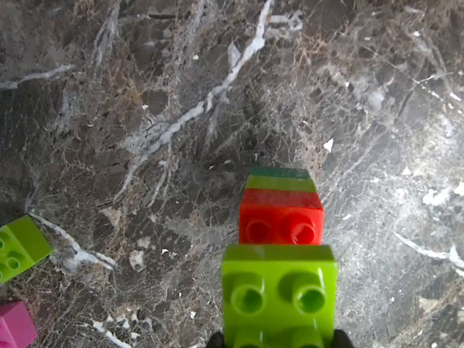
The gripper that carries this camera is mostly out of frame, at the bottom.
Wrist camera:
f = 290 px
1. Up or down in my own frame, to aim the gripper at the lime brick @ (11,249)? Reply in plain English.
It's down in the gripper's frame.
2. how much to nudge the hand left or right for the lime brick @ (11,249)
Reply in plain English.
That's 178 mm to the left.
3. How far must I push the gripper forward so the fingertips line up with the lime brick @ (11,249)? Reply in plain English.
97 mm from the fingertips.
